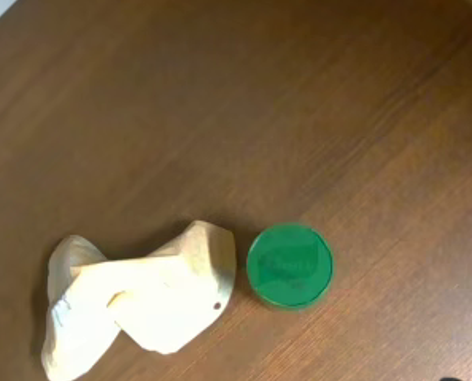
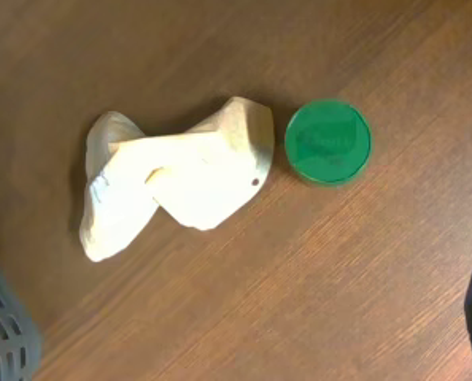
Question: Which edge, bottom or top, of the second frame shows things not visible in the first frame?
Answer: bottom

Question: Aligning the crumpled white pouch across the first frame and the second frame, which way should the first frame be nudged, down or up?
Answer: up

